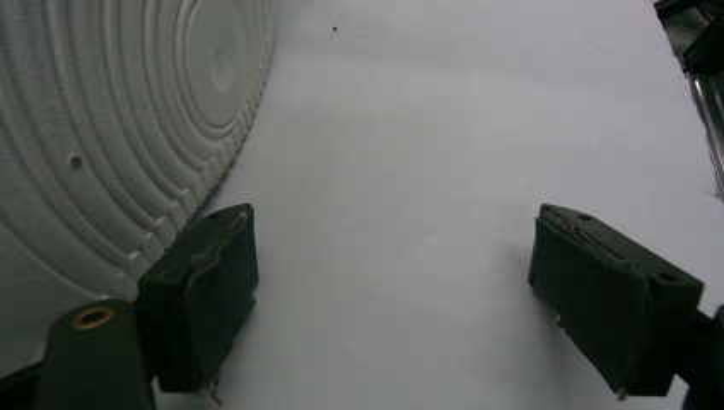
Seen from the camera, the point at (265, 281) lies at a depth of 9.8 cm.
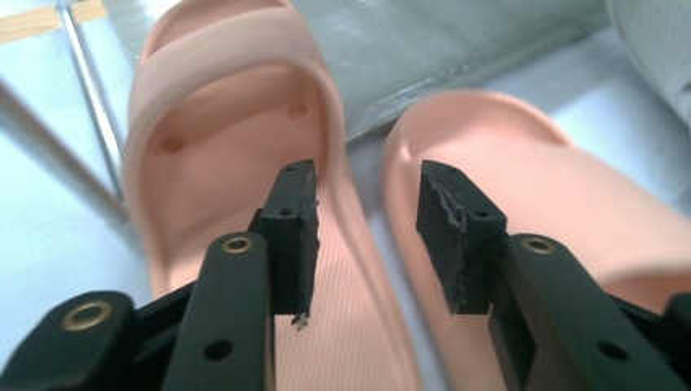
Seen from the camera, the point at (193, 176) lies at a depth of 17.4 cm.
